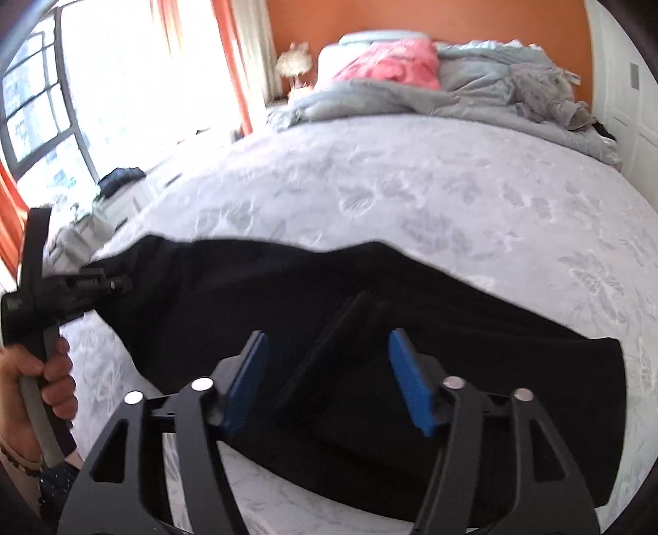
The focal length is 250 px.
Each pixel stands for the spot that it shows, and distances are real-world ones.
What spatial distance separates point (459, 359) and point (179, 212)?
54.1 cm

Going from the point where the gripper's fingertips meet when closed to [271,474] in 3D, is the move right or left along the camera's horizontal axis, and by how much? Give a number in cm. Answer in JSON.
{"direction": "left", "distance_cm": 4.4}

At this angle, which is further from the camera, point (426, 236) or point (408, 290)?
point (426, 236)

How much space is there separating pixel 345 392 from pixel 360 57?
4.967 ft

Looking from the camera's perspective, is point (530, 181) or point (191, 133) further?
point (191, 133)

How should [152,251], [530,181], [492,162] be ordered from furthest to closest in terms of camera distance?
[492,162] > [530,181] > [152,251]

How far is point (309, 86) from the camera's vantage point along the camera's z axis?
1686 millimetres

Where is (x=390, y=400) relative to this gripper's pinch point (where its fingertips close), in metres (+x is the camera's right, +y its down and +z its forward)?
(0.040, 0.050, 0.015)

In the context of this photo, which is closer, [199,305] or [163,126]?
[199,305]

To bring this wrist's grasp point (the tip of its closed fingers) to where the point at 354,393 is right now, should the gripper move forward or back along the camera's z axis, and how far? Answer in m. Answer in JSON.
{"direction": "forward", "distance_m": 0.023}

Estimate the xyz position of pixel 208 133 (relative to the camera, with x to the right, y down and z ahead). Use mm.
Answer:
(-846, -950, 1472)

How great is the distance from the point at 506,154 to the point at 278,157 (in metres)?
0.613

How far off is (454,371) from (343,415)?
3.29 inches

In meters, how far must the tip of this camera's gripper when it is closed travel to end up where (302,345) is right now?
0.073

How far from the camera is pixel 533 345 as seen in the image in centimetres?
15.1

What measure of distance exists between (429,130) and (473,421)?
2.699ft

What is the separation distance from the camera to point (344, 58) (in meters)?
1.279

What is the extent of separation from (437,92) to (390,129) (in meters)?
0.425

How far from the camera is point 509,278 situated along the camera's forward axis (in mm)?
237

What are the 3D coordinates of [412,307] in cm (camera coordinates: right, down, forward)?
(7.3, 3.5, 20.7)

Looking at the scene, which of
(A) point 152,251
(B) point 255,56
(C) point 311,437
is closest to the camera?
(C) point 311,437

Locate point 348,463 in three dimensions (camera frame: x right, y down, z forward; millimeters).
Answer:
(13, 122, 122)

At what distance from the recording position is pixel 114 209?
0.985m

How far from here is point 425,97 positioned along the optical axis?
79.2 cm

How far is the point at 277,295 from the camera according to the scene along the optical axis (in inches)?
9.29

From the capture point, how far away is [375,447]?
0.125 m

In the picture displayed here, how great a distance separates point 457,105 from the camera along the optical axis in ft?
2.585
